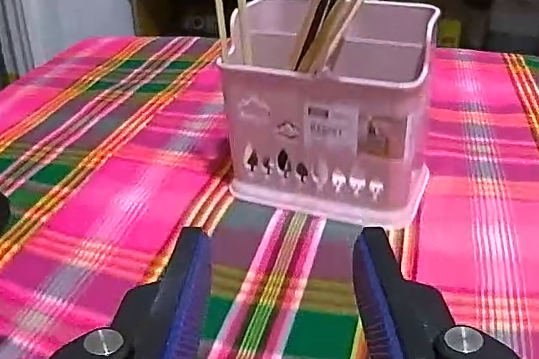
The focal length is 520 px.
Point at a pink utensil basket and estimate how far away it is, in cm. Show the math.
Location: (330, 144)
Opposite edges: (224, 103), (427, 117)
Span in pixels = √((427 − 224)² + (117 − 103)²) = 203 px
Physical span ≈ 14.1 cm
Depth = focal length × physical span / span in pixels = 520 × 14.1 / 203 = 36.1 cm
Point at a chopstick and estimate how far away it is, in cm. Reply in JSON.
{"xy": [246, 49], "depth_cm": 38.5}
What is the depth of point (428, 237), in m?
0.33
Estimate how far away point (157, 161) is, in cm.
45.0
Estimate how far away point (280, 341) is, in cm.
26.3
